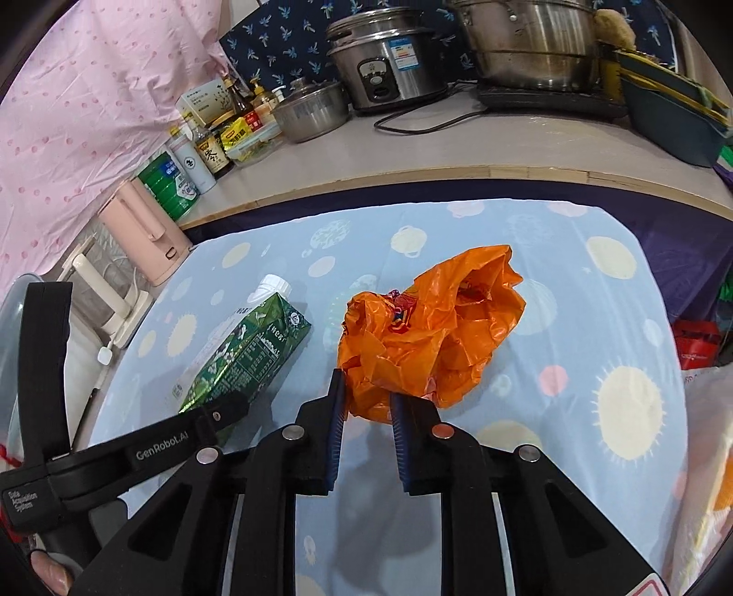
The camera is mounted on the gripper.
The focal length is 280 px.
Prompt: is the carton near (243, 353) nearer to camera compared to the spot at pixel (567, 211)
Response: yes

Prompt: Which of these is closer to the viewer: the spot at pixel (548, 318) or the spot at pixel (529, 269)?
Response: the spot at pixel (548, 318)

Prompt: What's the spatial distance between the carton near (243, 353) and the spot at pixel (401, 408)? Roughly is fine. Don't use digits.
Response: thirteen centimetres

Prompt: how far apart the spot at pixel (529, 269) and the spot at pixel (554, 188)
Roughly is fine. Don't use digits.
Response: thirteen centimetres

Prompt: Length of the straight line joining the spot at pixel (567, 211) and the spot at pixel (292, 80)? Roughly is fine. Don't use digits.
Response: one hundred two centimetres

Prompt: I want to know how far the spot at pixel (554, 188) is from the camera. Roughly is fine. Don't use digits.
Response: twenty-four centimetres

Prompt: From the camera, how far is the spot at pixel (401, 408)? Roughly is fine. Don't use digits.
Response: nine centimetres

